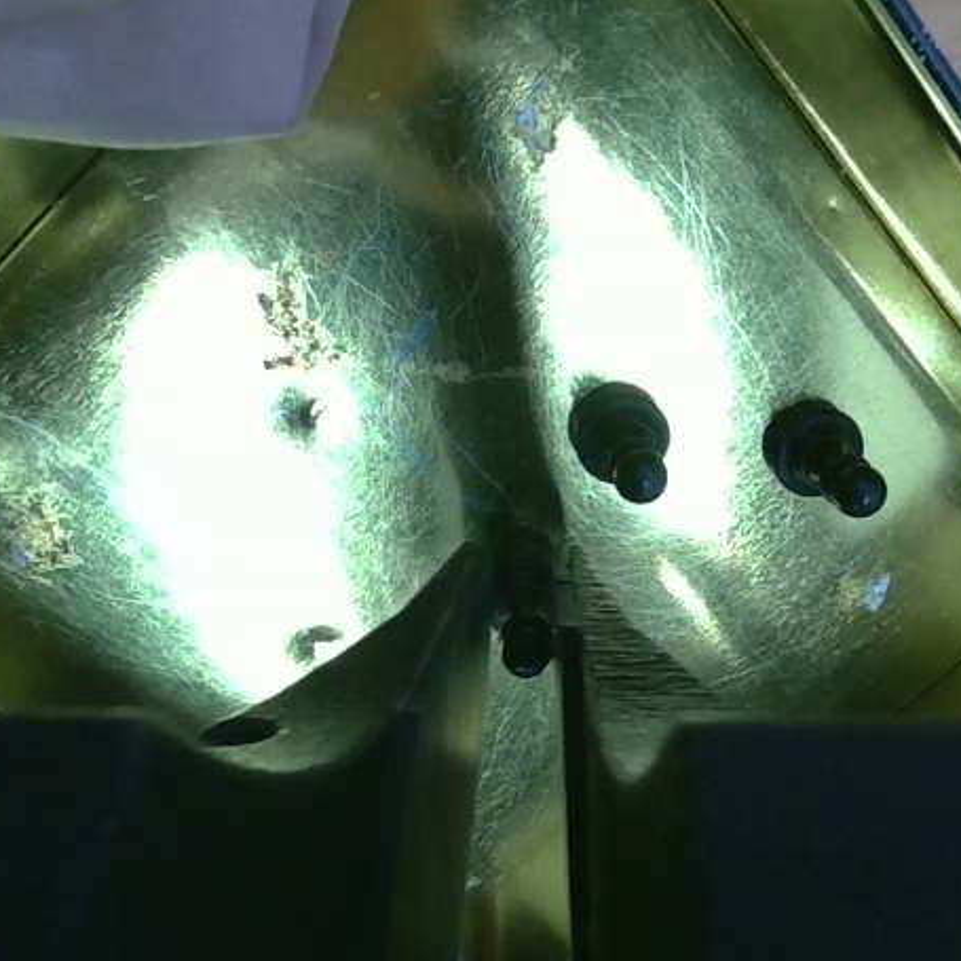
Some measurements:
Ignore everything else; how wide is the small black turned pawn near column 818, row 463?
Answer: 1.5 cm
